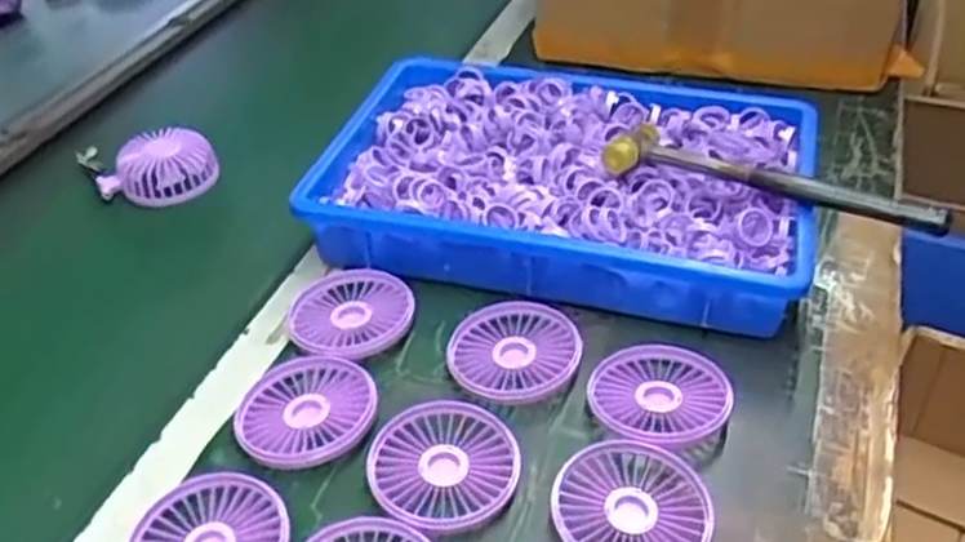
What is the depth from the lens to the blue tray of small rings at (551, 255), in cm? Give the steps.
Edge pixels: (295, 186), (816, 249)
Real size parallel to the image plane: about 42.1 cm
Size in pixels = sqrt((816 - 295)^2 + (249 - 186)^2) = 525 px
Focal length: about 900 px
Distance = focal length * real size / size in pixels = 900 * 42.1 / 525 = 72.2 cm
